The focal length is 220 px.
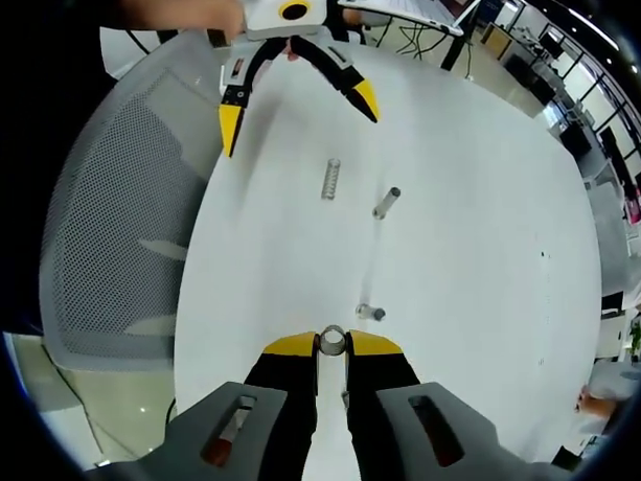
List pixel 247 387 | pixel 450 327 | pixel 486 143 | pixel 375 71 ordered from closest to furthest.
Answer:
1. pixel 247 387
2. pixel 450 327
3. pixel 486 143
4. pixel 375 71

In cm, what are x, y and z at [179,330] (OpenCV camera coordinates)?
(-16.6, 10.7, 20.6)

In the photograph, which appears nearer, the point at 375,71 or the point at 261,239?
the point at 261,239

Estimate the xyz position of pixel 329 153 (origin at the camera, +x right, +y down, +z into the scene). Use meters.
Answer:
(0.012, -0.116, 0.279)

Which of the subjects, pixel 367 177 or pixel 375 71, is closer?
pixel 367 177

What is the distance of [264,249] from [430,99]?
0.415 meters

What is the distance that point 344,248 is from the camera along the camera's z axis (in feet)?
0.803

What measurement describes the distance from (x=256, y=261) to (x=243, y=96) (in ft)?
0.555

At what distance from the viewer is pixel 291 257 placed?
239 millimetres

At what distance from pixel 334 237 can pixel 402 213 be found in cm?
9.2

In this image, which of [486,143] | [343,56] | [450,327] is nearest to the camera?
[343,56]

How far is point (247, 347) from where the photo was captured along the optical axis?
208 mm

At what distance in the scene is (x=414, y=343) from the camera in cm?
21.9

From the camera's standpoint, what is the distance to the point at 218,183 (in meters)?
0.259

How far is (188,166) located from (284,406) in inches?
11.96

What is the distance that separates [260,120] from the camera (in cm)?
29.1

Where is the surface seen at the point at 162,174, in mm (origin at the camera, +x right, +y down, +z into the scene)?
(-197, -81, 216)

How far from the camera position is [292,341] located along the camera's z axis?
0.097m

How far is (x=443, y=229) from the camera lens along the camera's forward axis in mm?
260

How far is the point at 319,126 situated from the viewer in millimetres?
292

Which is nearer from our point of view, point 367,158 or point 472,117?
point 367,158

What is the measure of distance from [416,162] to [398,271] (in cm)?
16.2

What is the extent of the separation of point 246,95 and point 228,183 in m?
0.125
